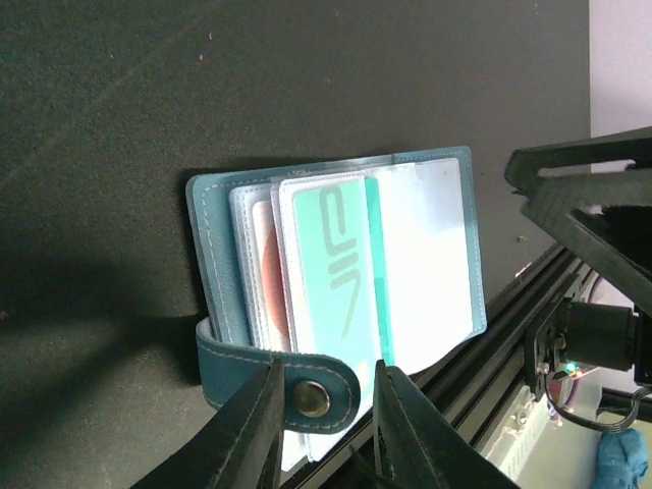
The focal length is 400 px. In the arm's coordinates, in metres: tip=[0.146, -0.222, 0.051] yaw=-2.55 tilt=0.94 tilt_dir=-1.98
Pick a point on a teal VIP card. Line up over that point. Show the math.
Teal VIP card: pixel (331, 214)
Where the gripper would land: (329, 386)
Error right in the image ≈ 0.032 m
Error up in the image ≈ 0.045 m
Image right, in the arm's axes = (cos(yaw), sin(yaw)) = (cos(-2.55), sin(-2.55)) = (-0.830, -0.558)
Image up, in the arm's axes = (-sin(yaw), cos(yaw)) = (0.558, -0.830)
Move = error right · image right + error up · image up = 0.032 · (-0.830, -0.558) + 0.045 · (0.558, -0.830) = (-0.001, -0.055) m
New position = tip + move = (0.146, -0.222) + (-0.001, -0.055) = (0.145, -0.277) m
Length of the move = √((-0.001)² + (-0.055)²) = 0.055 m
Already lined up (within 0.02 m)? 0.055 ≥ 0.02, so no
